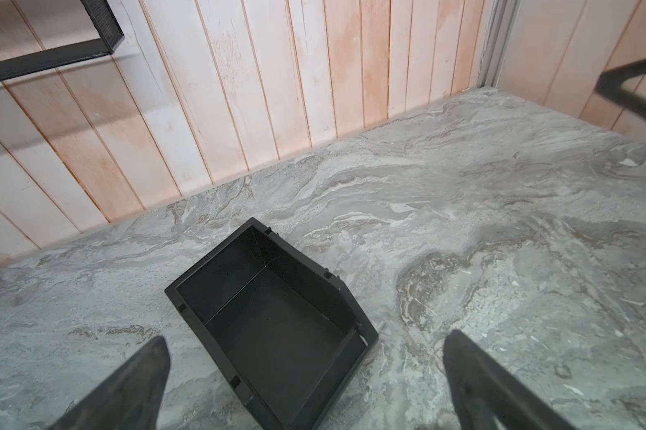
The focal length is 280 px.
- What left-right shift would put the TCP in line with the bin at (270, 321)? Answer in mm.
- Left by 44 mm
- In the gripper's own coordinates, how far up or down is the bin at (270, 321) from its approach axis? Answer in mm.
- Down by 186 mm
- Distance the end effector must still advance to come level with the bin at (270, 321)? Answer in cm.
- 16 cm
